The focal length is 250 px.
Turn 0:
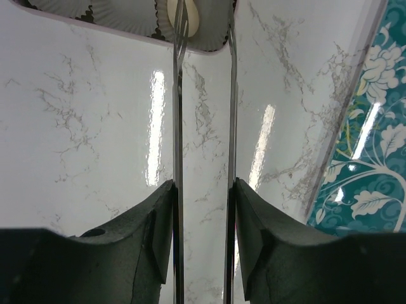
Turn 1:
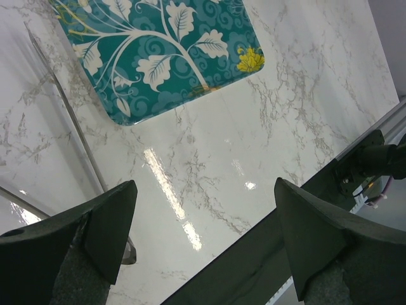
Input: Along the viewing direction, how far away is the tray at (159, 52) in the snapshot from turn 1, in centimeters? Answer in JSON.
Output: {"result_cm": 33.1}
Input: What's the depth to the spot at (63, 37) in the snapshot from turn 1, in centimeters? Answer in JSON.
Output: {"result_cm": 28.1}
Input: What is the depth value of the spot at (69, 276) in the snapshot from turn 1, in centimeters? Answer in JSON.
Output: {"result_cm": 7.8}
